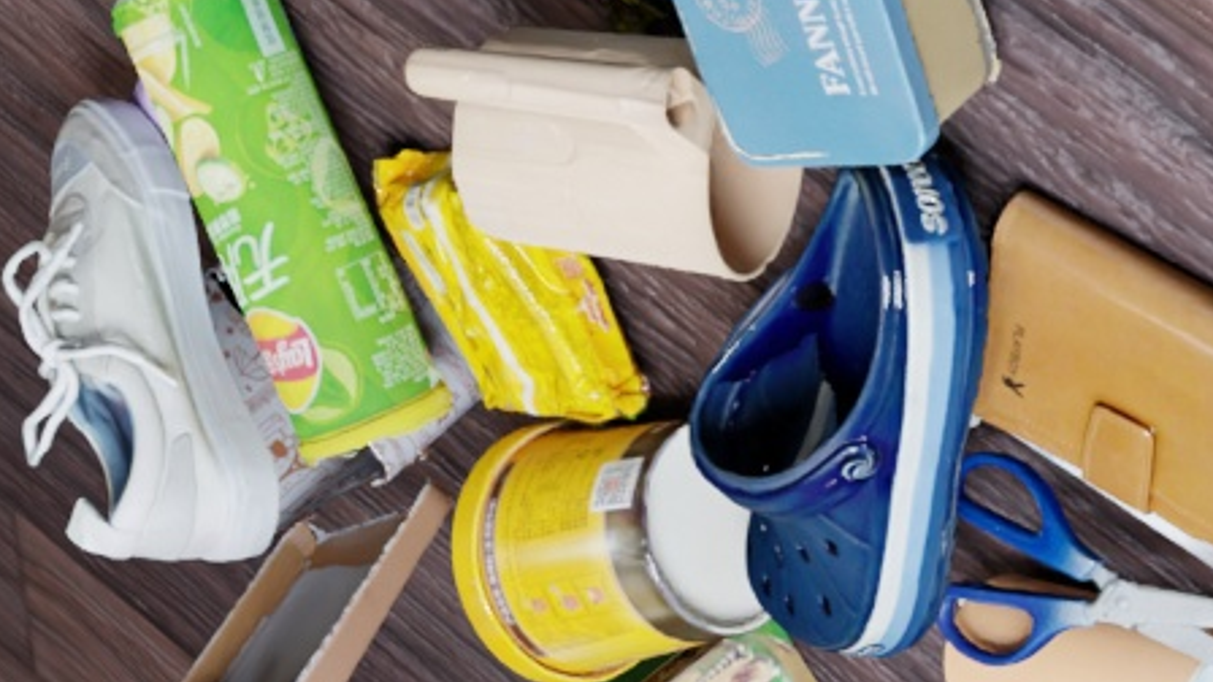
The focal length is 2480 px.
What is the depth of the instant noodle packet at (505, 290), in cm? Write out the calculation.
Edge pixels: (437, 152), (593, 423)
Real span parallel to the image plane ~ 13.5 cm
Span in pixels = sqrt((593 - 437)**2 + (423 - 152)**2) = 313 px
Distance = focal length * real span / span in pixels = 2480 * 13.5 / 313 = 107.0 cm
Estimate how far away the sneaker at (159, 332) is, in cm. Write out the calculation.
Edge pixels: (72, 108), (261, 553)
Real span parallel to the image plane ~ 21.5 cm
Span in pixels = sqrt((261 - 72)**2 + (553 - 108)**2) = 483 px
Distance = focal length * real span / span in pixels = 2480 * 21.5 / 483 = 110.4 cm
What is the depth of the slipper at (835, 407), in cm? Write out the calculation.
Edge pixels: (879, 167), (806, 647)
Real span parallel to the image plane ~ 18.1 cm
Span in pixels = sqrt((879 - 806)**2 + (647 - 167)**2) = 486 px
Distance = focal length * real span / span in pixels = 2480 * 18.1 / 486 = 92.4 cm
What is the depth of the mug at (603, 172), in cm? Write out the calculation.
Edge pixels: (452, 114), (803, 177)
Real span parallel to the image plane ~ 12.6 cm
Span in pixels = sqrt((803 - 452)**2 + (177 - 114)**2) = 357 px
Distance = focal length * real span / span in pixels = 2480 * 12.6 / 357 = 87.5 cm
